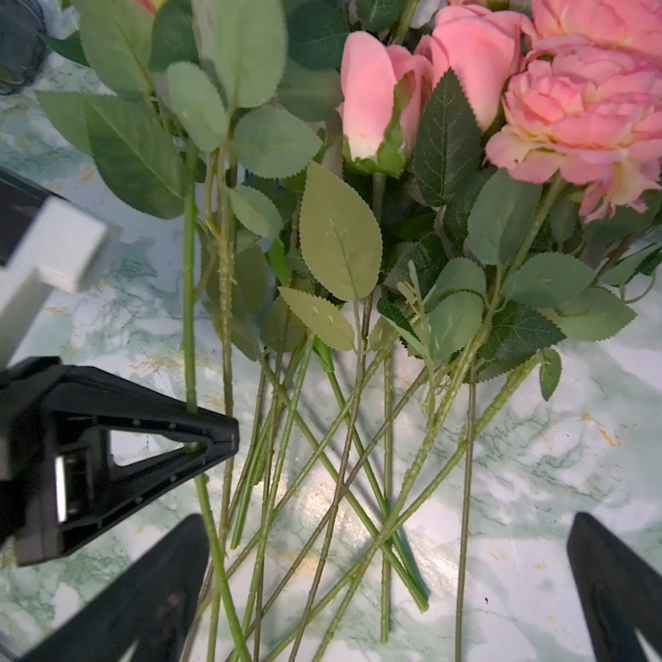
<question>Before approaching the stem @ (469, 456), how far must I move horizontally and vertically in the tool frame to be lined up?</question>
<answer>56 millimetres right; 86 millimetres down.</answer>
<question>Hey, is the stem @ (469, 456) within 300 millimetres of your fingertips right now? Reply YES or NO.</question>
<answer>YES.</answer>
